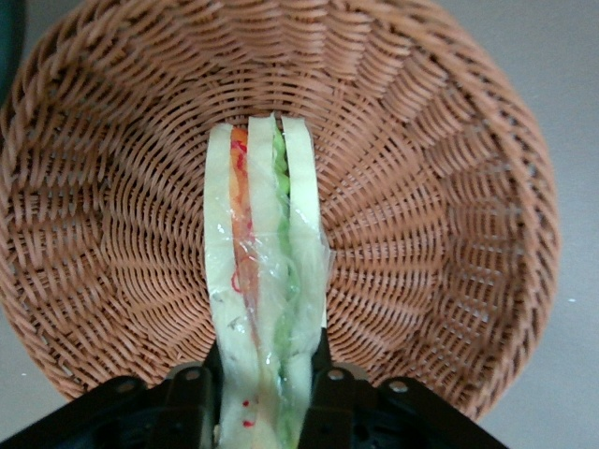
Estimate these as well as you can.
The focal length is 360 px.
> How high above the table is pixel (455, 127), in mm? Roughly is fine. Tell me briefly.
It's 40 millimetres up.
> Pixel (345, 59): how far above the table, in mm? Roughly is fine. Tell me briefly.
Its height is 28 millimetres.
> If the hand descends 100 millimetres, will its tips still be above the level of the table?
no
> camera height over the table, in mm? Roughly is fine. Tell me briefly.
The camera is at 221 millimetres.
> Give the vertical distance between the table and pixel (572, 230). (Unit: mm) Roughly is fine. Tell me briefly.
Its height is 0 millimetres.
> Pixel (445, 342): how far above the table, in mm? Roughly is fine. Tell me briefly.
Its height is 30 millimetres.
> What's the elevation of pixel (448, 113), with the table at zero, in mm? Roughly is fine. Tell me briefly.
Its height is 41 millimetres.
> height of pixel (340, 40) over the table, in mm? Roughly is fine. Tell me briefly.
Its height is 37 millimetres.
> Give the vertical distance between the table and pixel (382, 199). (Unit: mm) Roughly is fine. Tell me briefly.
Its height is 15 millimetres.
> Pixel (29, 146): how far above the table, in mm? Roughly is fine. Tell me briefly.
Its height is 47 millimetres.
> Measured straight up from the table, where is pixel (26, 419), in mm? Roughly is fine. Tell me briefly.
It's 0 millimetres up.
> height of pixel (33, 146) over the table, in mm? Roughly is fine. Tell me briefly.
Its height is 46 millimetres.
